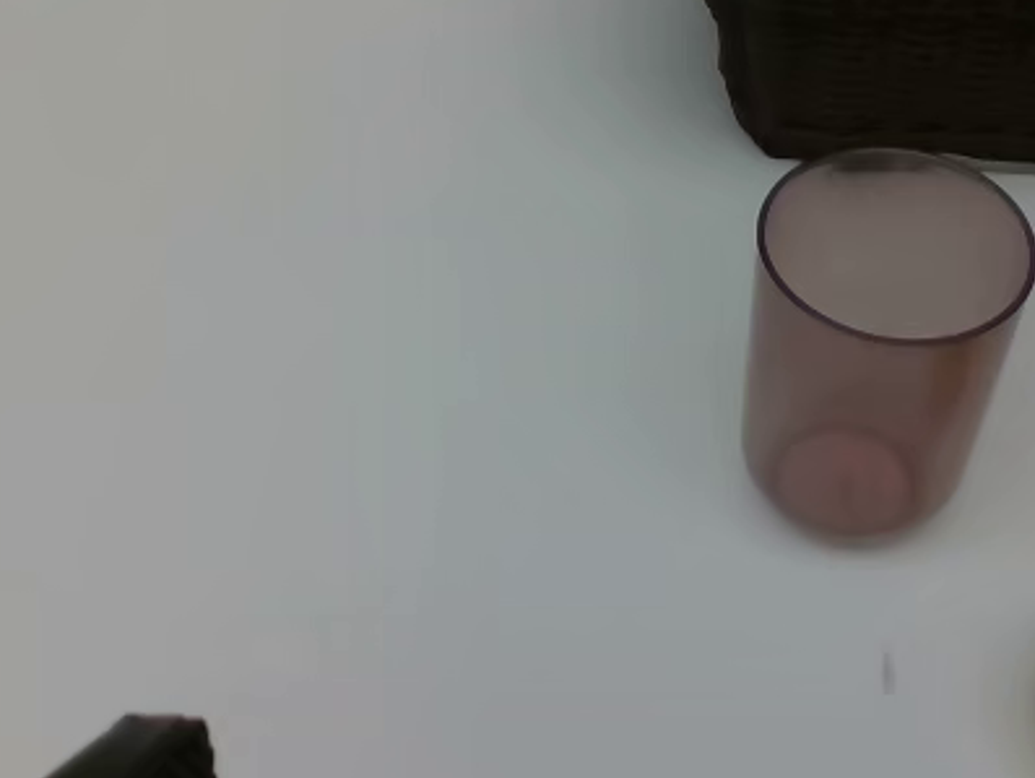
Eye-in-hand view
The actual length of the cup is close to 4.2 inches.
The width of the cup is 2.5 inches.
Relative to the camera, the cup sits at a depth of 17.1 inches.
